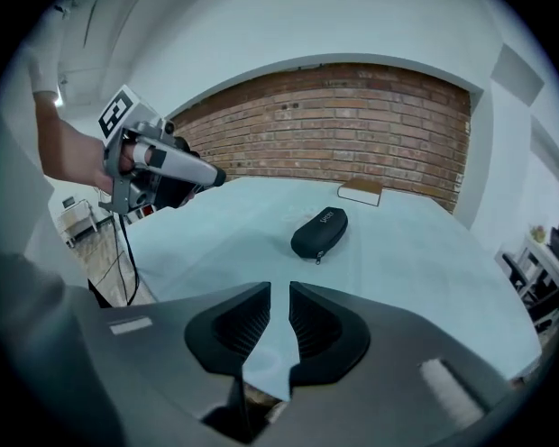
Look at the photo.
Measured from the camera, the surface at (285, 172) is 84.5 cm away.
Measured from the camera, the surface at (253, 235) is 31.6 cm away.
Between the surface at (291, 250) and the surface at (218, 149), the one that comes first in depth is the surface at (291, 250).
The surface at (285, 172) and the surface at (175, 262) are 77.8 cm apart.
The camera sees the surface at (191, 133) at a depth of 99.5 cm.
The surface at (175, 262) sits 23.7 cm from the camera.
